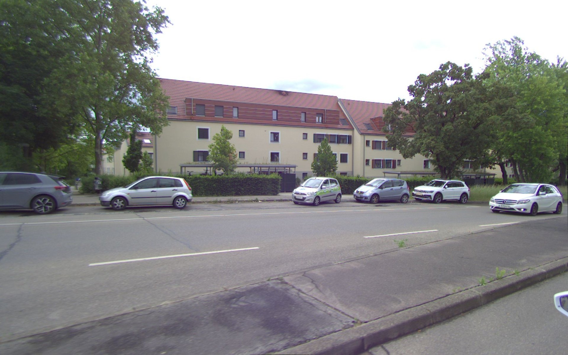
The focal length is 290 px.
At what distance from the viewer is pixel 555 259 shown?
5132 mm

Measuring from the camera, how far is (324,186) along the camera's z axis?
1707 centimetres

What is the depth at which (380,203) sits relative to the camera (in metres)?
16.7

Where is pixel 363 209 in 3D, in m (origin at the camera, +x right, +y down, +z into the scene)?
(3.65, 1.34, 13.83)

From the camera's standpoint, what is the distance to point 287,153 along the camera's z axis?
4186cm

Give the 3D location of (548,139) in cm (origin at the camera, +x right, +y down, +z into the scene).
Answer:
(2538, -372, 2818)

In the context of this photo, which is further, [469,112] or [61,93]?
[469,112]

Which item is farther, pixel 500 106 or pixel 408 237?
pixel 500 106

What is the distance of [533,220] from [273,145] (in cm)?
3315

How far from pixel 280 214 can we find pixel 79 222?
21.3ft

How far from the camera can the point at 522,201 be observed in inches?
555

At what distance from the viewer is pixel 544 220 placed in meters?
10.1

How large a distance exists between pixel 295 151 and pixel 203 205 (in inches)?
1150

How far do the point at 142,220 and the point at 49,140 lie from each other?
24.7 metres

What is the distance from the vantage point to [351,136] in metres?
45.7

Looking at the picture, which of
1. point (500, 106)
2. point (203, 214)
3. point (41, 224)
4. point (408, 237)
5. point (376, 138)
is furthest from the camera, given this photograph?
point (376, 138)

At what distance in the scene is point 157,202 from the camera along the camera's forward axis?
43.1 ft

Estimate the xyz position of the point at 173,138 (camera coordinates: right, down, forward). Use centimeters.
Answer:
(-1398, -499, 3618)

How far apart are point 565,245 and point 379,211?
6.63m

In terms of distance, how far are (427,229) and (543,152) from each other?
105 feet

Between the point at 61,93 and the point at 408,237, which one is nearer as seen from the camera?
the point at 408,237

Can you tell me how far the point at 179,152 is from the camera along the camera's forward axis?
120ft

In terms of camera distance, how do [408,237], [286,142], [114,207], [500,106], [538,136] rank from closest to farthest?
[408,237], [114,207], [500,106], [538,136], [286,142]
